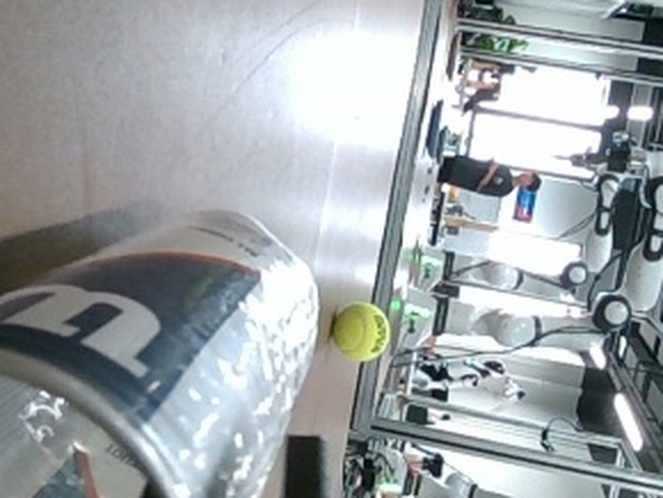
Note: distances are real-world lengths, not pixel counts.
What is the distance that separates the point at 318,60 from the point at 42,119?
0.431 m

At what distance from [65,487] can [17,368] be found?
0.302ft

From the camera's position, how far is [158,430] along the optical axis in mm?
133

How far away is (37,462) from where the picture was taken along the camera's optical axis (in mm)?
211

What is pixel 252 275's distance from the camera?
0.213 meters

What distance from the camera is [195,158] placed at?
384mm

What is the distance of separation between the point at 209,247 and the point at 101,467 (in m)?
0.062

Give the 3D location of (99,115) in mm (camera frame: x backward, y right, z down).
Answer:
(-273, -73, -42)

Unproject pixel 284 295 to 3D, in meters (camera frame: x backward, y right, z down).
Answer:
(-0.226, -0.012, 0.012)

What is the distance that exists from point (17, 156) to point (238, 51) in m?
0.215

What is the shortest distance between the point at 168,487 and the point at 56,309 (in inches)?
1.53

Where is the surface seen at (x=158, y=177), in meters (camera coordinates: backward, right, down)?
(-0.343, -0.067, -0.028)

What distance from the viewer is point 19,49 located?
21.6cm

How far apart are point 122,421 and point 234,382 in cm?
3.7

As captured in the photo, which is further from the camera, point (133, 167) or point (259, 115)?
point (259, 115)

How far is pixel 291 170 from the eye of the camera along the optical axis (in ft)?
2.023

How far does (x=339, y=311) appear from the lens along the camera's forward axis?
1.134 metres

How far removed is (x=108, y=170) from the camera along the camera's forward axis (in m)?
0.290

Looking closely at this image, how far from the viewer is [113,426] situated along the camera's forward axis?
13.0 centimetres
